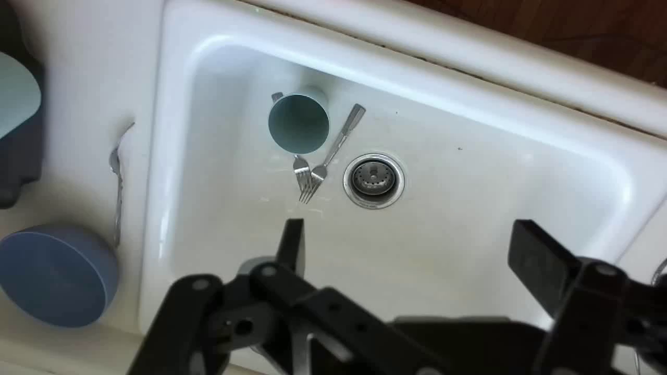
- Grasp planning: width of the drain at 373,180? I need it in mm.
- 86 millimeters
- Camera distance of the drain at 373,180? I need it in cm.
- 55.1 centimeters
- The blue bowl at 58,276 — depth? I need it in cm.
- 61.7 centimeters
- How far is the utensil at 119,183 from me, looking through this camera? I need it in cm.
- 54.6 centimeters
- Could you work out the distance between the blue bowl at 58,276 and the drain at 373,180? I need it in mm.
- 529 millimeters
